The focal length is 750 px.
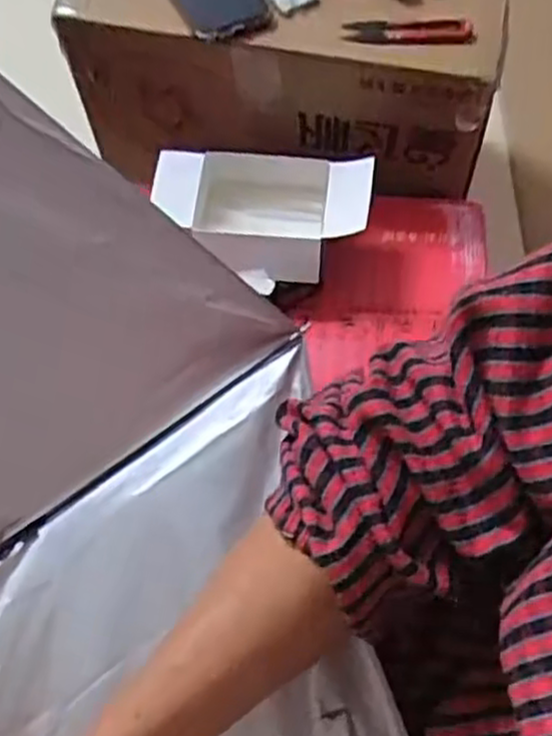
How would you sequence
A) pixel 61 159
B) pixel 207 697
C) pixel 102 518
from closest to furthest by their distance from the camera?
pixel 207 697, pixel 61 159, pixel 102 518

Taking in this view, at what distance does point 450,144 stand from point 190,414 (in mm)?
494

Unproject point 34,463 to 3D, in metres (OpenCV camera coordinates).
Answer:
(-0.127, 0.051, 0.397)

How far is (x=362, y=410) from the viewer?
0.298m

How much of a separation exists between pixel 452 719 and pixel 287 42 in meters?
0.604

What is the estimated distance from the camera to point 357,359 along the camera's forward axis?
0.765 meters

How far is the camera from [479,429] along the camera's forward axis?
0.283 metres

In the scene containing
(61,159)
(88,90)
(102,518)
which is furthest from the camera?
(88,90)

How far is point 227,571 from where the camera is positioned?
1.050 feet

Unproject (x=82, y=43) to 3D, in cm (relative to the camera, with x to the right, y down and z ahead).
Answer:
(-18.1, -30.1, 75.5)

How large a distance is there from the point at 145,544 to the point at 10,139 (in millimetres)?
207

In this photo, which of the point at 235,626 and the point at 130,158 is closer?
the point at 235,626

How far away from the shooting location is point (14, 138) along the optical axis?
349 mm

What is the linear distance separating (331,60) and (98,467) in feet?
1.610

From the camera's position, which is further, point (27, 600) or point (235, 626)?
point (27, 600)

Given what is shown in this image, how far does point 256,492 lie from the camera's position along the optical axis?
16.14 inches

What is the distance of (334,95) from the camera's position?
75.5 cm

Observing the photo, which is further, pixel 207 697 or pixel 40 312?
pixel 40 312

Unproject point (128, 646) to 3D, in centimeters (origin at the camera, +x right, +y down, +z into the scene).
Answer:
(-7.8, 14.9, 38.8)

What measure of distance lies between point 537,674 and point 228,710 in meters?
0.141

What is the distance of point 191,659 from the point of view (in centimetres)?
30.9

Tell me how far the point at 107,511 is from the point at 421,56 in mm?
534

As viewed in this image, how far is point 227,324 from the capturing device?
0.397 metres
